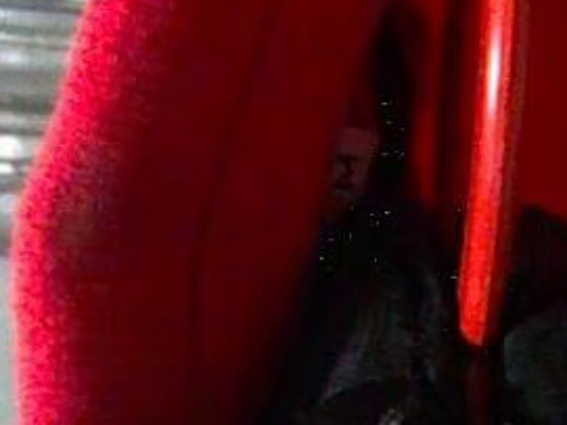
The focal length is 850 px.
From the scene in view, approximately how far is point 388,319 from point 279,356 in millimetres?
12

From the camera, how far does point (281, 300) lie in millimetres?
73

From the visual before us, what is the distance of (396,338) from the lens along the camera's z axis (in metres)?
0.06

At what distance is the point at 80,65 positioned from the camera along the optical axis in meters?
0.06

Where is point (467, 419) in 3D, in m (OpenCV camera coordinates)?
(0.014, 0.015, 0.063)

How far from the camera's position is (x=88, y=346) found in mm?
63

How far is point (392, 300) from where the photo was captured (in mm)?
67

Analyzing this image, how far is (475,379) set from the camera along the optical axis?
6.6cm

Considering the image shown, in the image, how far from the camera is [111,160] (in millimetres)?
63

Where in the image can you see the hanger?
(496, 9)

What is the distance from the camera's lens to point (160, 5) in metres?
0.06

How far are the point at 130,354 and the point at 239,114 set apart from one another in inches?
0.81

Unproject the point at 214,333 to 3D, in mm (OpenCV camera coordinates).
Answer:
(-5, 10, 70)
